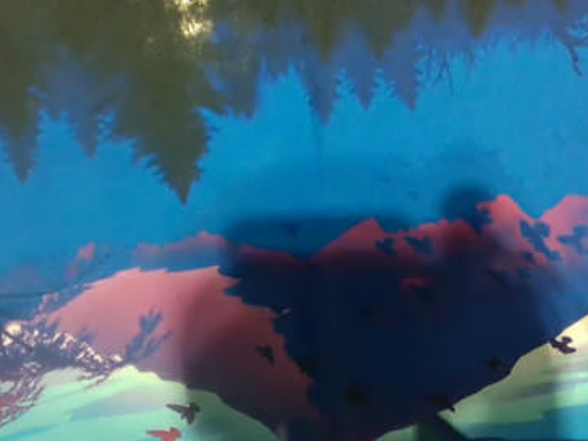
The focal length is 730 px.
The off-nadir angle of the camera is 11 degrees.
